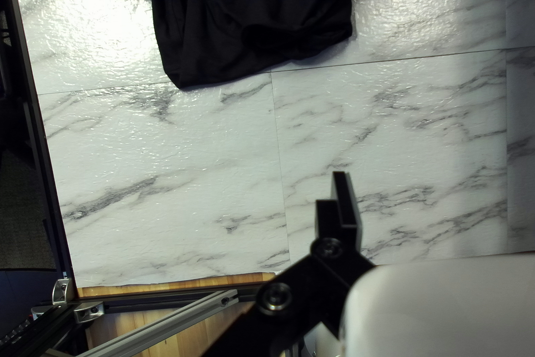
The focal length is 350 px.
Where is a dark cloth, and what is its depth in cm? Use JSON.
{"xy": [226, 37], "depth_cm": 43.6}
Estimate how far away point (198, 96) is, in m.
0.458
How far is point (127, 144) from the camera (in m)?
0.467
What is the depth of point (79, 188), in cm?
47.5
